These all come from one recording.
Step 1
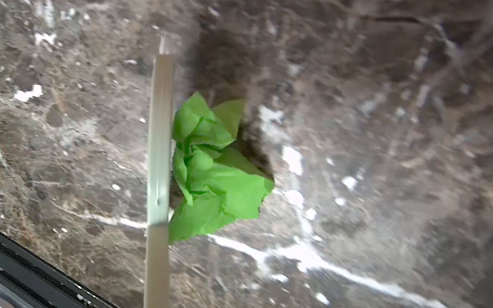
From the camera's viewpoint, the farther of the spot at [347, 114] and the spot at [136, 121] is the spot at [136, 121].
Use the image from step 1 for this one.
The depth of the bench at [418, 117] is 7.2 inches.
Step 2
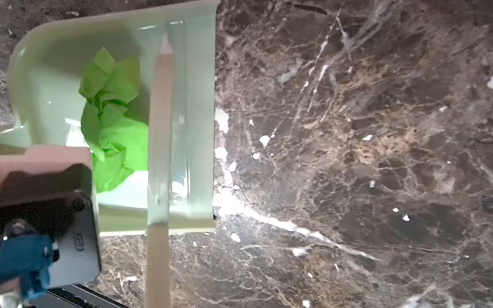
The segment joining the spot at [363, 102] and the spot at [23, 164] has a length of 7.2 inches.
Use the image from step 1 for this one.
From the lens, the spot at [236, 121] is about 7.7 inches away.
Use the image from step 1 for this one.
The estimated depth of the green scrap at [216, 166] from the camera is 7.3 inches.
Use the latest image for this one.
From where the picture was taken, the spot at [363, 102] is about 8.8 inches away.
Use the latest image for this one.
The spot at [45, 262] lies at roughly 3.4 inches from the camera.
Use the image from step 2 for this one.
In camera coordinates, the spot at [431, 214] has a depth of 9.7 inches.
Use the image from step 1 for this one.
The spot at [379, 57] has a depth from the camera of 7.1 inches.
